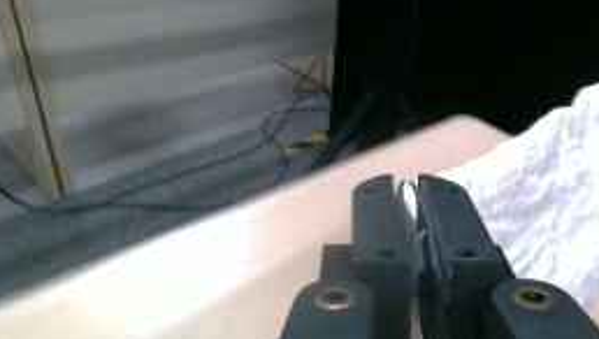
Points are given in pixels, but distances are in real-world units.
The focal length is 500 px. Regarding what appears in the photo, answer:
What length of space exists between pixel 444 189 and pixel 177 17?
1.494 metres

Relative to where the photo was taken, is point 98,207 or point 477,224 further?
point 98,207

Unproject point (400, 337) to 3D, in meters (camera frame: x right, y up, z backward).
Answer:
(0.016, -0.027, -0.079)

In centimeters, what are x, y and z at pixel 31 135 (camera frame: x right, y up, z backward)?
(-69.2, 8.6, -139.1)

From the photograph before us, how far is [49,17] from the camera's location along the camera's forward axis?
127.2cm

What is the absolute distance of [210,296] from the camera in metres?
0.401

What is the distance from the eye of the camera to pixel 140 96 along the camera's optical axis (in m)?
1.528

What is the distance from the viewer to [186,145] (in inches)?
69.37

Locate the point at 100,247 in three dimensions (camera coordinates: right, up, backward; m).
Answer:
(-0.502, -0.200, -1.339)

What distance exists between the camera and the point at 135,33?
142.9 centimetres

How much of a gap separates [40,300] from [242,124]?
154.3cm

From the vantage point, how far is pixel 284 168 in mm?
1689

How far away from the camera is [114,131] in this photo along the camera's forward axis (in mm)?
1793

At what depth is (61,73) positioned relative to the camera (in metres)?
1.354

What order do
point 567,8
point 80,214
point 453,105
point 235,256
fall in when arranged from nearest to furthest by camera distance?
1. point 235,256
2. point 567,8
3. point 453,105
4. point 80,214

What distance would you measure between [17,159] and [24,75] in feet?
1.270

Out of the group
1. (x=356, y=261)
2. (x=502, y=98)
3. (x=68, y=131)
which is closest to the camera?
(x=356, y=261)

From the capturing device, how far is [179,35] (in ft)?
4.967

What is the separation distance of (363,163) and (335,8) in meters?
1.423

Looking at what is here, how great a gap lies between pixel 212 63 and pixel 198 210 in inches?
18.73

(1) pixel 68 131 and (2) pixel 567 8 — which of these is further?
(1) pixel 68 131
